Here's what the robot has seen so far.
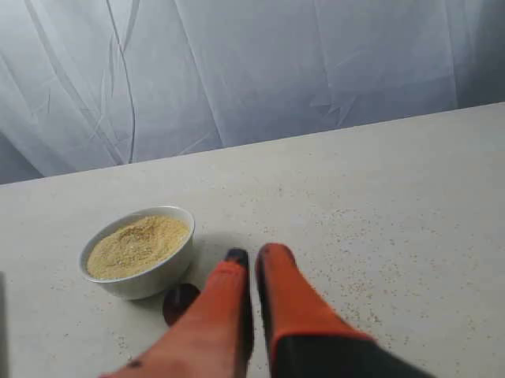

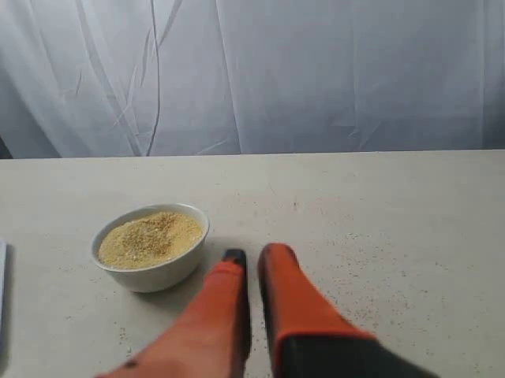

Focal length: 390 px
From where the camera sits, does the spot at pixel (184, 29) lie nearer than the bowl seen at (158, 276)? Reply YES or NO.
NO
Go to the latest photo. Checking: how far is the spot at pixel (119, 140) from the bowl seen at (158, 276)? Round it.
About 25 inches
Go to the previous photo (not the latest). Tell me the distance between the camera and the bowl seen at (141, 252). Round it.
About 16 inches
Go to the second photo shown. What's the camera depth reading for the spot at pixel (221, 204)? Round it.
About 23 inches
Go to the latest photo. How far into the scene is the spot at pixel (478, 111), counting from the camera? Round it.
About 28 inches
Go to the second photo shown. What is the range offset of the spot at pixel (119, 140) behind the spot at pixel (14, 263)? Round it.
About 17 inches
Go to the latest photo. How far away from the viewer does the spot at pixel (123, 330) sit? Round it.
About 15 inches
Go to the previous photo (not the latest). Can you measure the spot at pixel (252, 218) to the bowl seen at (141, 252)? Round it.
About 6 inches
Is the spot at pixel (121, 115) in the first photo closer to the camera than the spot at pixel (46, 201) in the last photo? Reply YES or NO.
NO
